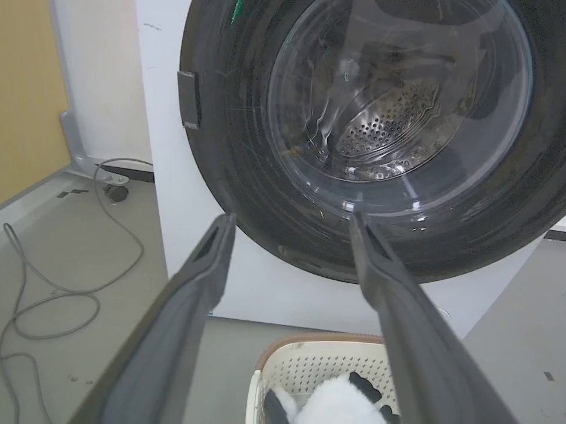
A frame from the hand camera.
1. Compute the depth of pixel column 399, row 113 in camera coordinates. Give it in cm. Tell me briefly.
Pixel column 399, row 113 lies at roughly 40.5 cm from the camera.
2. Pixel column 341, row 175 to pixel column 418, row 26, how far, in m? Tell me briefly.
Taking depth into account, pixel column 341, row 175 and pixel column 418, row 26 are 0.219 m apart.
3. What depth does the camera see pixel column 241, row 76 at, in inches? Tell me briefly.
Pixel column 241, row 76 lies at roughly 12.8 in from the camera.
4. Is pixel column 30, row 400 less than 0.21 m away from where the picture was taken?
No.
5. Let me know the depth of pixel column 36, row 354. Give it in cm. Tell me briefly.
The distance between the lens and pixel column 36, row 354 is 53.2 cm.
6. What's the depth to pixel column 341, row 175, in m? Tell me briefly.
In camera coordinates, pixel column 341, row 175 has a depth of 0.453 m.
